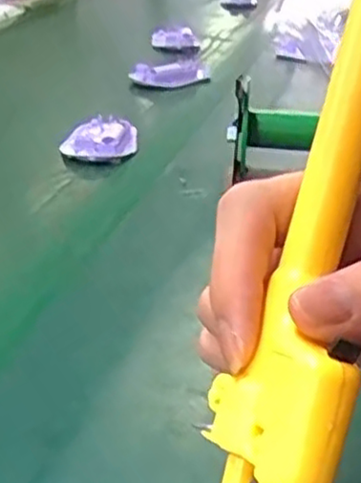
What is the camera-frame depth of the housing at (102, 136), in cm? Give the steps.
Opposite edges: (60, 145), (137, 144)
True size parallel to the image plane: about 6.9 cm
Size in the image = sqrt((137 - 60)^2 + (145 - 144)^2) = 77 px
Focal length: about 720 px
Depth = focal length * true size / size in the image = 720 * 6.9 / 77 = 64.5 cm
